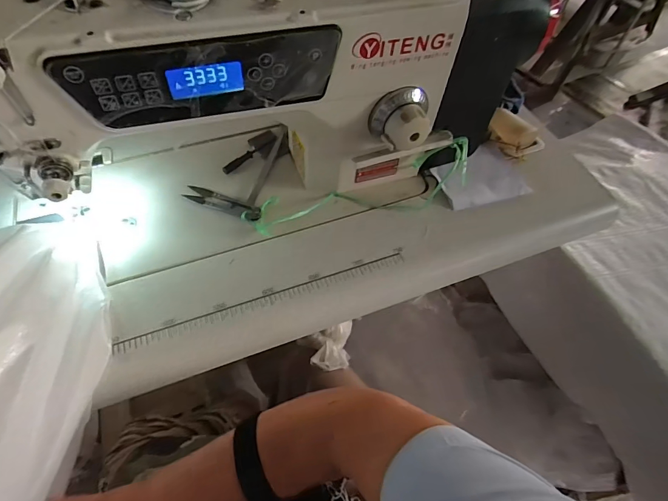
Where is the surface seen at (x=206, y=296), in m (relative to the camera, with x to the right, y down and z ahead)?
(-0.129, 0.047, 0.401)

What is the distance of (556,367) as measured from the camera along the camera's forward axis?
0.692 meters

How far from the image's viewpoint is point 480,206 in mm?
472

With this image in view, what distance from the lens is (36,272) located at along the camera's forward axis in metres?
0.331

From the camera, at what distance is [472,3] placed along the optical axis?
349 millimetres

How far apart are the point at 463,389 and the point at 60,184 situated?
721 millimetres

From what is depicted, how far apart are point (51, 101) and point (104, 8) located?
0.076 metres

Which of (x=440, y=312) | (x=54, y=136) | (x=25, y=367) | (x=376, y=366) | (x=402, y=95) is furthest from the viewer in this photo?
(x=440, y=312)

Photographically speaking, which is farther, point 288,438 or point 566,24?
point 566,24

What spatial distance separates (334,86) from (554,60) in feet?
4.809

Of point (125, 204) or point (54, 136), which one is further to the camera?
point (125, 204)

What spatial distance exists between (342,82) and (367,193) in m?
0.153

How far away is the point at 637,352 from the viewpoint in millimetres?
538

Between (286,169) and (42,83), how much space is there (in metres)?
0.270

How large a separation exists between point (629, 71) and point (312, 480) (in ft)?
5.544

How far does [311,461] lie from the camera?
0.307 meters

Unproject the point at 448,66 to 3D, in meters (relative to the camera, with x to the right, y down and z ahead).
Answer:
(0.111, -0.179, 0.386)

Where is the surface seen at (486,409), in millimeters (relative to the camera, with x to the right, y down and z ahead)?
(286, 298, 745)

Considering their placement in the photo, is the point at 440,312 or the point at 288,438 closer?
the point at 288,438

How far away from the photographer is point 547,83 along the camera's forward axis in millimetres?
1462

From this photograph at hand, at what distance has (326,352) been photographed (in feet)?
1.887

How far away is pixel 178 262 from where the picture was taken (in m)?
0.419

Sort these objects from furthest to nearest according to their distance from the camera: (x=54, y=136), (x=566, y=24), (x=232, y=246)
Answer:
(x=566, y=24)
(x=232, y=246)
(x=54, y=136)
